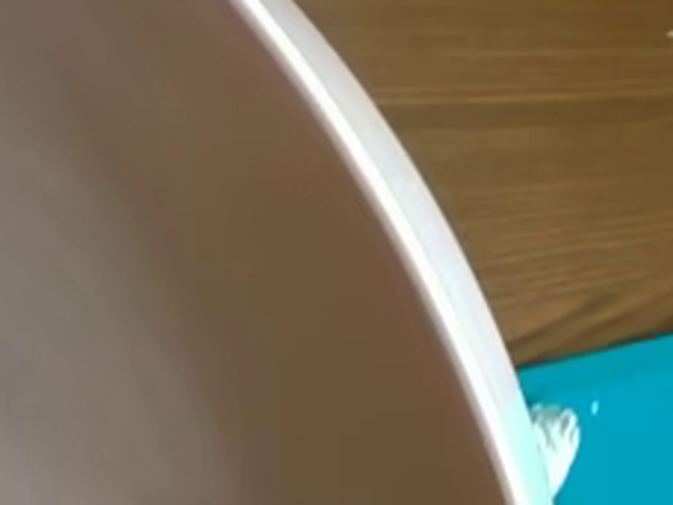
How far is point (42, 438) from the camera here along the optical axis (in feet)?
0.516

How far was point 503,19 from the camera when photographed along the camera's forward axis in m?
0.440

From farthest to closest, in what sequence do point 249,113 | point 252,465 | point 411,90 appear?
point 411,90, point 252,465, point 249,113

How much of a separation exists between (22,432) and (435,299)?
0.095 m

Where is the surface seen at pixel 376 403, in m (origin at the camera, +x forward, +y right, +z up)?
(0.117, 0.005, -0.018)

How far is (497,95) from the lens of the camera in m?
0.431

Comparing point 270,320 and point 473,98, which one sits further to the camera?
point 473,98

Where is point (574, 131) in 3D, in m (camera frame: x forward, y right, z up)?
(0.452, 0.114, 0.059)

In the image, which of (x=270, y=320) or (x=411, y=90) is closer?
(x=270, y=320)

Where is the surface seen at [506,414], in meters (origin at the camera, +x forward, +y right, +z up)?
(0.087, 0.016, -0.015)

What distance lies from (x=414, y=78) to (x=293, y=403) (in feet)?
0.987

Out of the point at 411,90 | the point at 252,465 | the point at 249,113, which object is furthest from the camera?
the point at 411,90

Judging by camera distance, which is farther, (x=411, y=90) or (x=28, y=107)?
(x=411, y=90)

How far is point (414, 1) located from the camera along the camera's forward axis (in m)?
0.417

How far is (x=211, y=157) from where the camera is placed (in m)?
0.124

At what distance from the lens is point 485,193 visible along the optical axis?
0.421 metres

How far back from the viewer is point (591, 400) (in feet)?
1.403

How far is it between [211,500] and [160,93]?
0.188ft

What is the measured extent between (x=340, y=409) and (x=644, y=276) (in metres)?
0.371

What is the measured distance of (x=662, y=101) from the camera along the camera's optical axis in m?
0.485

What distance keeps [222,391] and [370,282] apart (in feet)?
0.114

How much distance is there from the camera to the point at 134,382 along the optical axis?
0.147 metres

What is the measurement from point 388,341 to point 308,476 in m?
0.027
